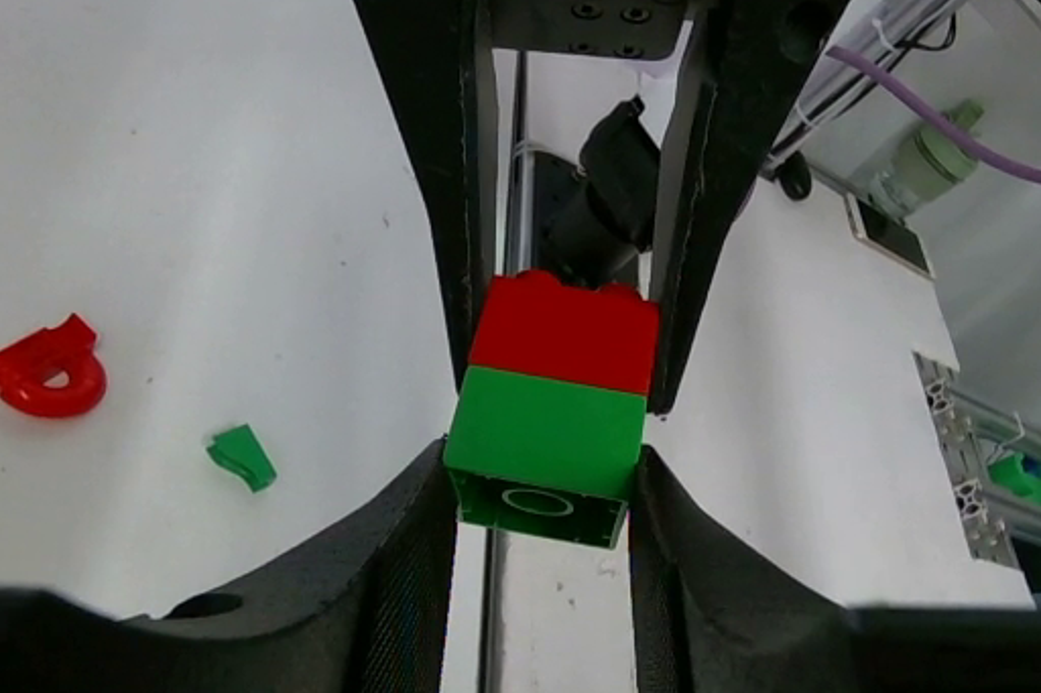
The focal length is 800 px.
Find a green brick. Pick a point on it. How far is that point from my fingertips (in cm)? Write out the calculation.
Where the fingertips would meet: at (542, 459), depth ~ 14.9 cm
Green brick: at (539, 431), depth ~ 13.4 cm
Forward = object depth - fingertip depth = 13.4 - 14.9 = -1.5 cm
Right of the fingertips ~ 0.0 cm
Down from the fingertips ~ -0.6 cm
Straight-line distance = sqrt(forward**2 + right**2 + down**2) = sqrt((-1.5)**2 + 0.0**2 + (-0.6)**2) = 1.6 cm
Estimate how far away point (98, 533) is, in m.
0.354
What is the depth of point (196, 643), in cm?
4.8
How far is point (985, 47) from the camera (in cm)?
88.8
